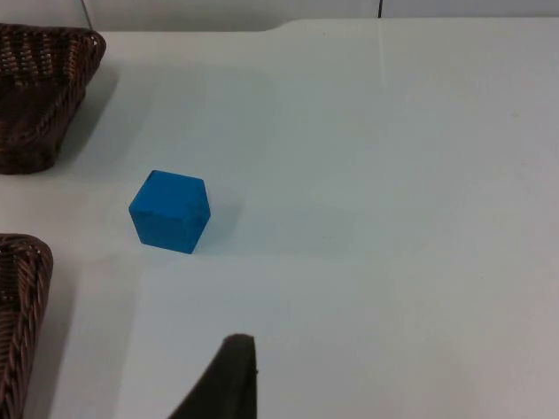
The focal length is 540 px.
camera depth of the blue cube at x=170, y=211	45 centimeters
distance from point x=421, y=58 to the blue cube at x=170, y=211	39 centimeters
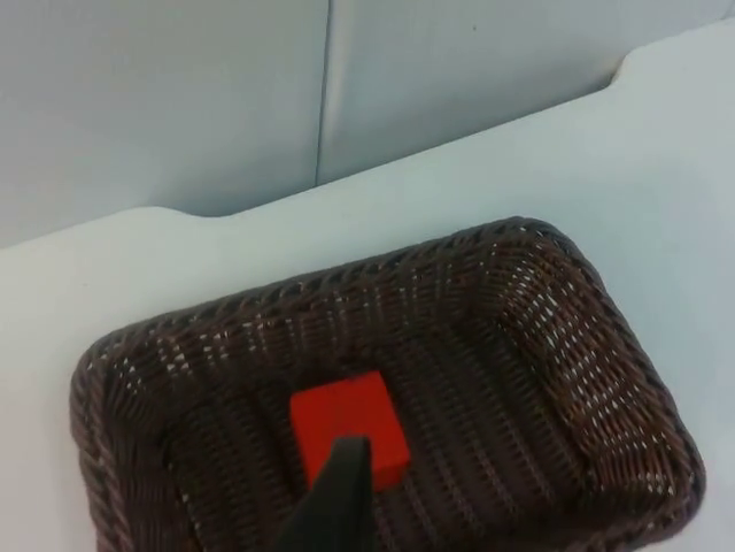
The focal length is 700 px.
camera depth of point x=330, y=229	48 centimeters
distance from the red cube at x=348, y=424 to point x=356, y=110	24 centimeters
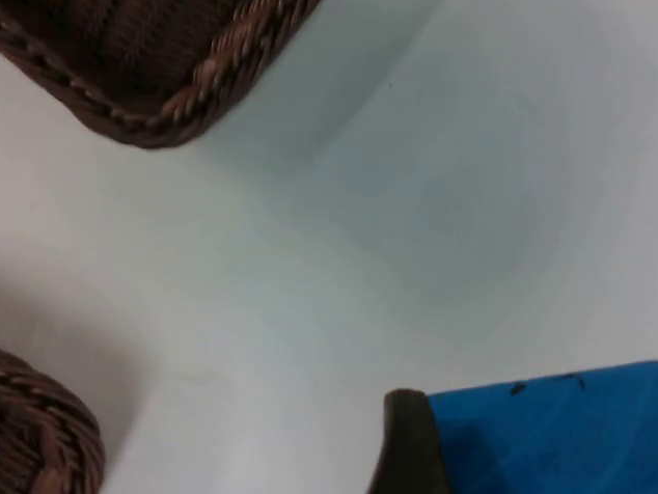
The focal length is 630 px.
camera depth of the blue cube at x=548, y=434	10 centimeters
distance from the blue cube at x=548, y=434 to point x=345, y=199	25 centimeters
